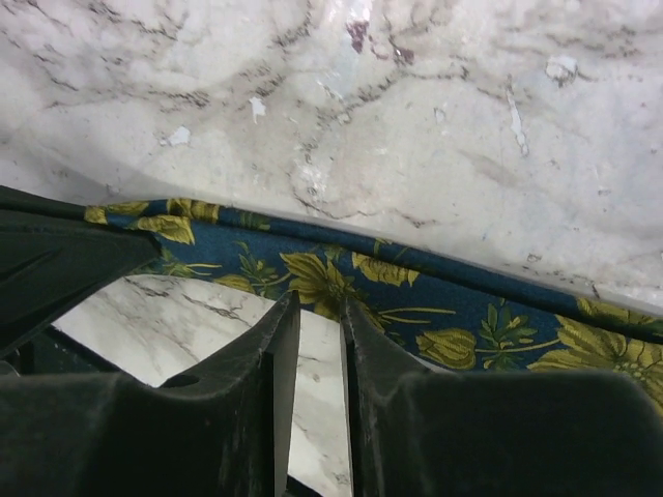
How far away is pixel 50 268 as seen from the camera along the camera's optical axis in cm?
15.9

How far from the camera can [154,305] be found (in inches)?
8.45

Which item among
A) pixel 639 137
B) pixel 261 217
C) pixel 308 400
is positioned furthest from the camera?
pixel 308 400

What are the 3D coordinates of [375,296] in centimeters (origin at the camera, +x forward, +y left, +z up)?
(14.7, -1.5, -1.6)

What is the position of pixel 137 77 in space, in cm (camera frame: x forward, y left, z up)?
(17.1, 8.4, 7.4)

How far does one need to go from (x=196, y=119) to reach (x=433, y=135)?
0.318 feet

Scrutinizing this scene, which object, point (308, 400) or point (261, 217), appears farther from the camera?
point (308, 400)

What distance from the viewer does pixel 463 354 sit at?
0.14 metres

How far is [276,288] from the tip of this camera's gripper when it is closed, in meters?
0.03

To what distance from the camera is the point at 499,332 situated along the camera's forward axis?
0.13 m

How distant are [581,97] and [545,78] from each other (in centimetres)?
1.1

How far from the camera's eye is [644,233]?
4.61 inches

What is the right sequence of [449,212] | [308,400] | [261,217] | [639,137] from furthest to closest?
[308,400] > [261,217] > [449,212] > [639,137]

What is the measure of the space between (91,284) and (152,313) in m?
0.05

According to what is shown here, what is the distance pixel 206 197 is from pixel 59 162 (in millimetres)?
95

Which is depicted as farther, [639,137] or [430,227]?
[430,227]

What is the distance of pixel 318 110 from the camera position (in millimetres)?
145

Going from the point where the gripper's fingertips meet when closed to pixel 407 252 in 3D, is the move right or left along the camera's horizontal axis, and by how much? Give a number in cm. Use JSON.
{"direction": "right", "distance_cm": 3.2}

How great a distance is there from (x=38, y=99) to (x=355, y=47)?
0.553ft

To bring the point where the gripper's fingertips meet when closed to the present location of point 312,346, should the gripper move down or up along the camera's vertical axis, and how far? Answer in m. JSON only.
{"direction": "down", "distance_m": 0.023}

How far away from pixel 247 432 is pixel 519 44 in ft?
0.40

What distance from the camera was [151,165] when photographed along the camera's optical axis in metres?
0.18

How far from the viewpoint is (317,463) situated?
0.20 metres

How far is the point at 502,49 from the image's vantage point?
0.12 metres

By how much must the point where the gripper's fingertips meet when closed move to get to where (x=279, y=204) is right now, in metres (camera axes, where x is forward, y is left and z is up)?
(0.015, 0.017, 0.038)

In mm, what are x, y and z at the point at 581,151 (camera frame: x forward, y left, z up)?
(117, -72, 29)
